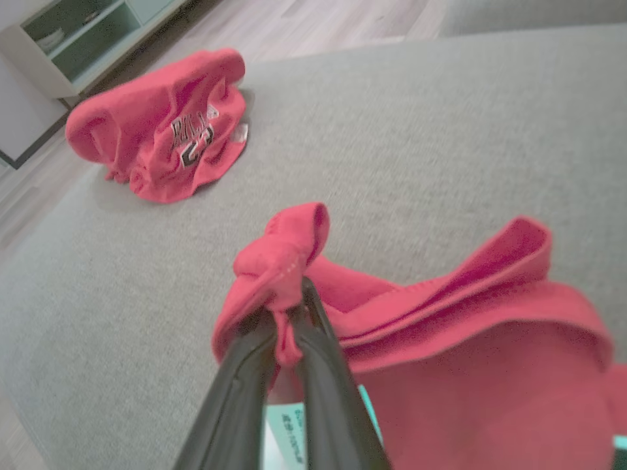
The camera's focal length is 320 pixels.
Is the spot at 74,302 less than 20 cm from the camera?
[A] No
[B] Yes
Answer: [A] No
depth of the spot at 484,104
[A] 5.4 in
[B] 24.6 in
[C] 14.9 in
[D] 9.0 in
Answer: [D] 9.0 in
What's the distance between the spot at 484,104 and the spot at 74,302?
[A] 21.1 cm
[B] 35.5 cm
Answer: [B] 35.5 cm
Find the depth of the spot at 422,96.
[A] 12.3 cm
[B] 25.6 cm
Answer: [B] 25.6 cm
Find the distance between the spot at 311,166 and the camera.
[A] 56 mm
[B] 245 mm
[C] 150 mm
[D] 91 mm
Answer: [B] 245 mm
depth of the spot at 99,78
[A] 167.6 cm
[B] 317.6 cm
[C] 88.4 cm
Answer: [A] 167.6 cm
